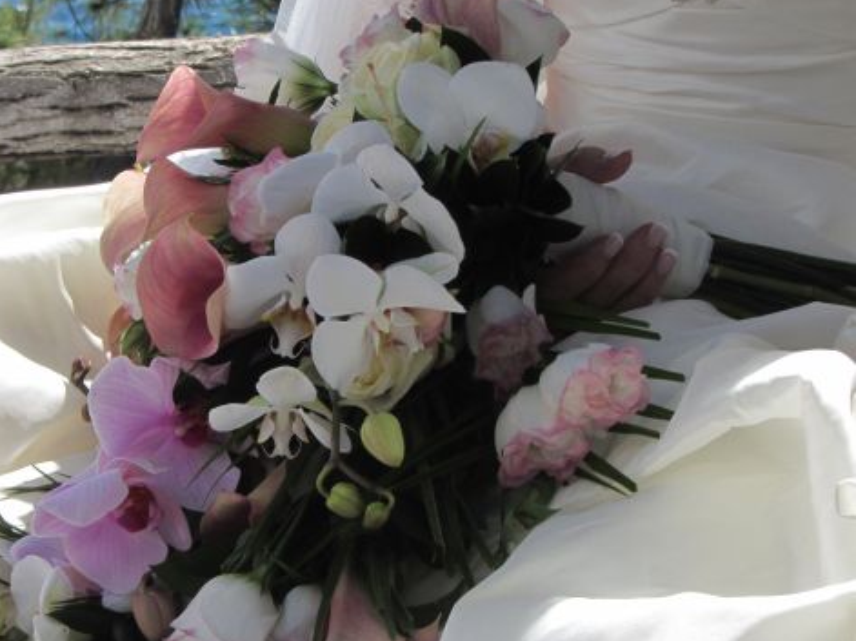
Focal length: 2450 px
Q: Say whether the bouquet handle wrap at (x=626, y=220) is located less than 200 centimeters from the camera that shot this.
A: Yep.
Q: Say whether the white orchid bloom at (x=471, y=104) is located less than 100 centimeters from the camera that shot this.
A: Nope.
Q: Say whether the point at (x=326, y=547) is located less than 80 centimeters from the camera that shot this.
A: Nope.
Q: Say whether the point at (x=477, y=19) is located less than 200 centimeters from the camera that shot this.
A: Yep.
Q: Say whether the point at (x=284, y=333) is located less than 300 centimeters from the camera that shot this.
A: Yep.
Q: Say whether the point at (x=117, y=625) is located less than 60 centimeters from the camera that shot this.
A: Nope.
